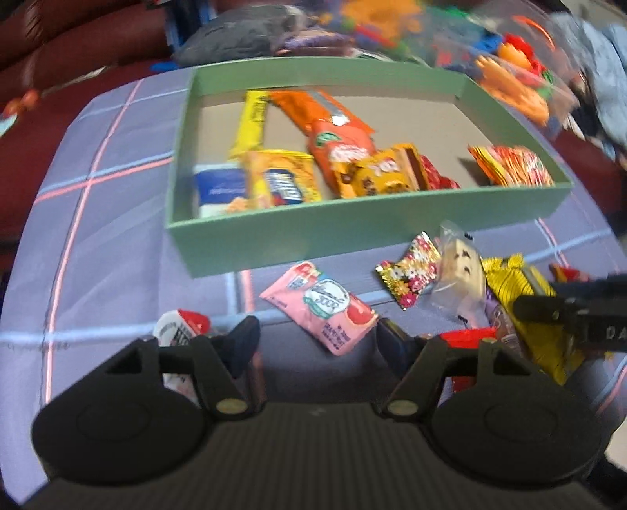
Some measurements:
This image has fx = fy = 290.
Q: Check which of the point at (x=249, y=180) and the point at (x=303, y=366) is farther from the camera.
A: The point at (x=249, y=180).
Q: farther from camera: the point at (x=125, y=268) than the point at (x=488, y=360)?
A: Yes.
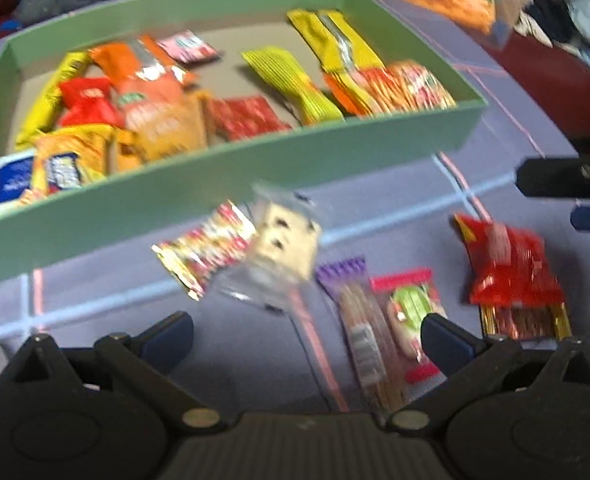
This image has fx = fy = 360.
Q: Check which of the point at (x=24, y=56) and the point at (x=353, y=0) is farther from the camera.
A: The point at (x=353, y=0).
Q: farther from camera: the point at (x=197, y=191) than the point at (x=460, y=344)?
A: Yes.
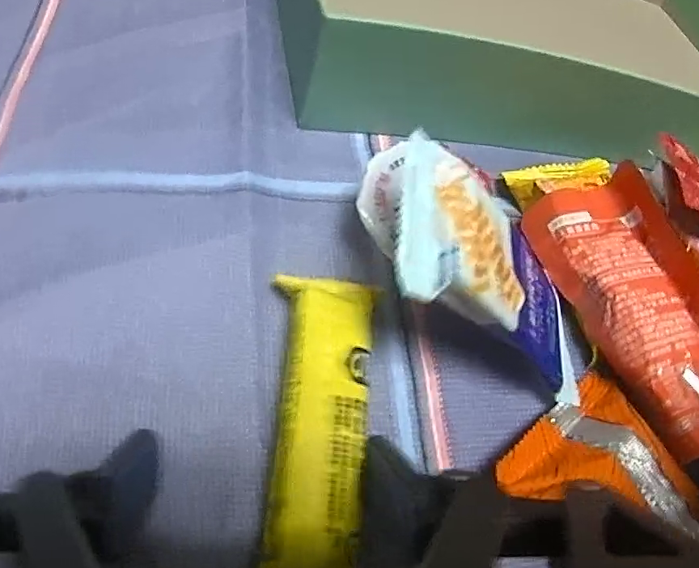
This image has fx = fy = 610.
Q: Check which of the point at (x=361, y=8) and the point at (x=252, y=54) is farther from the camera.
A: The point at (x=361, y=8).
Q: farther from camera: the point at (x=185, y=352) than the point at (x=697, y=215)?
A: No.
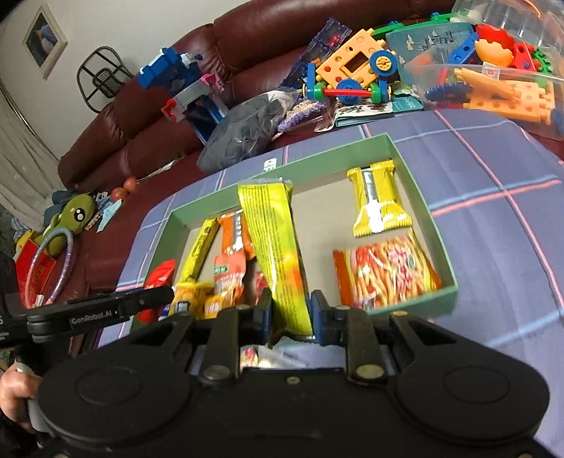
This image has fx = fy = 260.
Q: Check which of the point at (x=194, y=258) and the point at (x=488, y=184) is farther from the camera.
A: The point at (x=194, y=258).
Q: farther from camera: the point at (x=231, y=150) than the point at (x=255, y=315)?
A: Yes.
